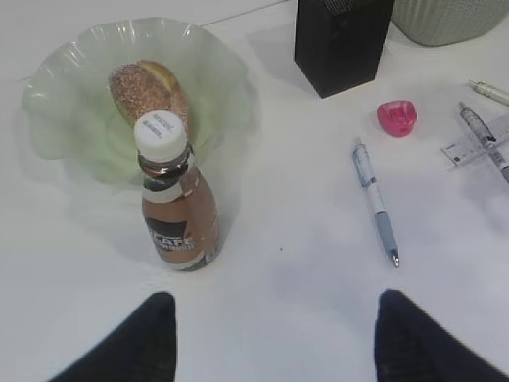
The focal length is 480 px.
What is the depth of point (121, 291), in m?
0.420
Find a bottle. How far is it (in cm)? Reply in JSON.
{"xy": [178, 199], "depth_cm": 34.4}
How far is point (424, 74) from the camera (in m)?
0.570
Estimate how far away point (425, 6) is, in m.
0.544
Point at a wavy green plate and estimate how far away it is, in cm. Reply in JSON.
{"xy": [77, 123], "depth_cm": 50.1}
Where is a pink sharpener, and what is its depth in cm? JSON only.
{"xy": [397, 116], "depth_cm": 51.1}
